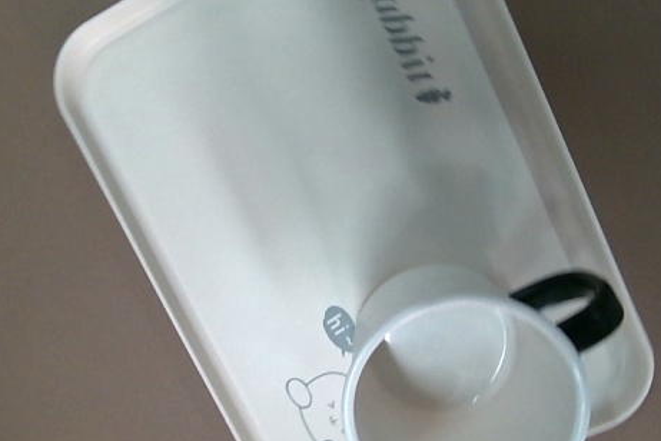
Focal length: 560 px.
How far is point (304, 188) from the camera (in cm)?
29.2
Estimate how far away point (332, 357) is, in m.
0.31
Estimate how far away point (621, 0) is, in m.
0.26
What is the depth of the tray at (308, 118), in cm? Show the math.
Actual size ~ 22.2 cm
Edge pixels: (158, 290), (554, 121)
Apparent size = sqrt((554 - 158)**2 + (290 - 121)**2) = 431 px
Depth = focal length * actual size / apparent size = 560 * 22.2 / 431 = 28.8 cm
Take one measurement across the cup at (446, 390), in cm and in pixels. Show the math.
Actual size ~ 9.2 cm
Edge pixels: (345, 385), (588, 397)
Apparent size = sqrt((588 - 345)**2 + (397 - 385)**2) = 243 px
